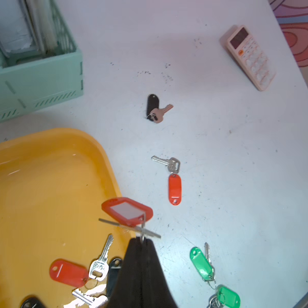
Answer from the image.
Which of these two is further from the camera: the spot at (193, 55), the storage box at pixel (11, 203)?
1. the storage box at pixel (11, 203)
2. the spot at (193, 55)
2
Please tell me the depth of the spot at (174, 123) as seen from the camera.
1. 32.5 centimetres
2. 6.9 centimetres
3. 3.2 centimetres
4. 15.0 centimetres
1
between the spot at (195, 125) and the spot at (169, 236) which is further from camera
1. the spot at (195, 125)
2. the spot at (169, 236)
1
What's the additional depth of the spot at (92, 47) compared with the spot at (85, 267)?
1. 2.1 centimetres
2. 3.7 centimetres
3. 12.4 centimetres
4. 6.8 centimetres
4
